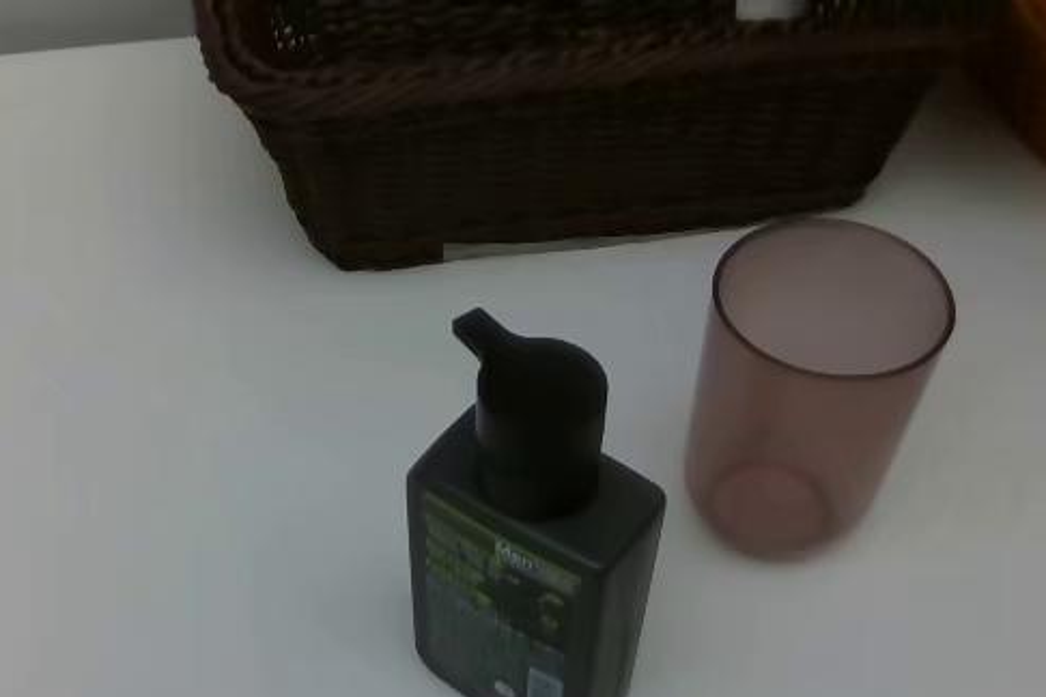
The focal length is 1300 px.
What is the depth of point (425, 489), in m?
0.339
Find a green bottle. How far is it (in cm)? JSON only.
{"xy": [534, 569], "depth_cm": 33.0}
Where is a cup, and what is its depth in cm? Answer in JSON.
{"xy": [814, 388], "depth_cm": 36.2}
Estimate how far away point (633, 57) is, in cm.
44.7
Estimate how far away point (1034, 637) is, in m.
0.423
